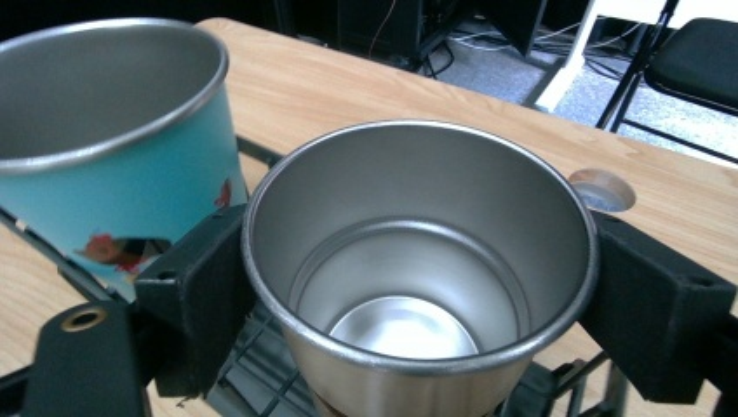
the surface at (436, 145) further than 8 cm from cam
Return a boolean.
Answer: true
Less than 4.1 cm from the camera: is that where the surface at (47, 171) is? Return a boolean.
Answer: false
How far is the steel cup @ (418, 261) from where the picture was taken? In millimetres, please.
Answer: 139 mm
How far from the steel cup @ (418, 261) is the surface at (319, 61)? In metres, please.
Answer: 0.383 m
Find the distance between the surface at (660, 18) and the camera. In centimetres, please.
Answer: 80.3 cm
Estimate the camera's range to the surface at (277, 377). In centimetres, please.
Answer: 18.5 cm
